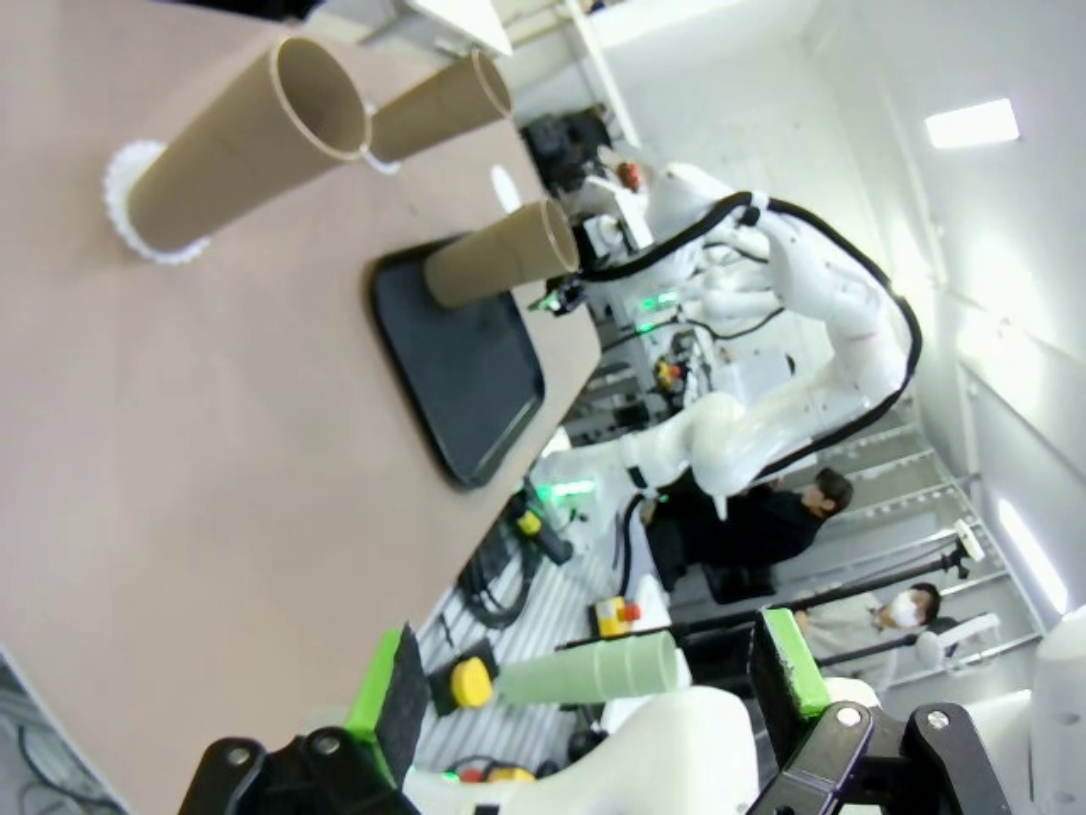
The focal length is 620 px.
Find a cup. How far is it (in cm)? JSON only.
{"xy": [530, 245], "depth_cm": 62.2}
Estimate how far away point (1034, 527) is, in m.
2.88
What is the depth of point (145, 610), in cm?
28.2
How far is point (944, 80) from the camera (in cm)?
247.0
